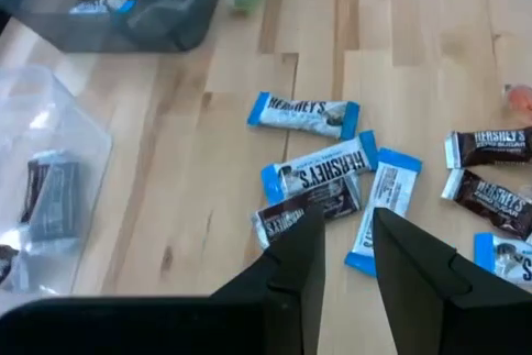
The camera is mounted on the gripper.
Looking down the gripper's axis, the fingertips are behind the dark brown candy at <525, 221> by 11.3 cm.
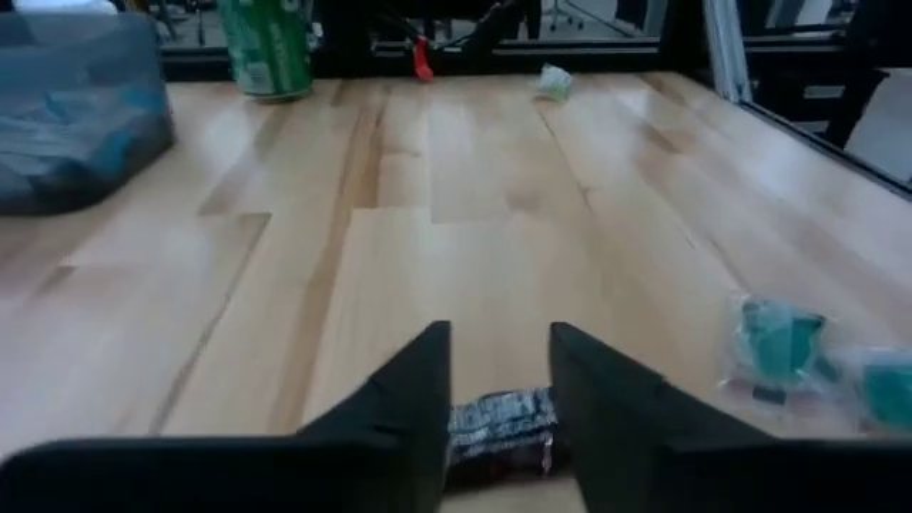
Looking down the gripper's axis, the fingertips are behind the dark brown foil-wrapped chocolate bar by 1.0 cm.
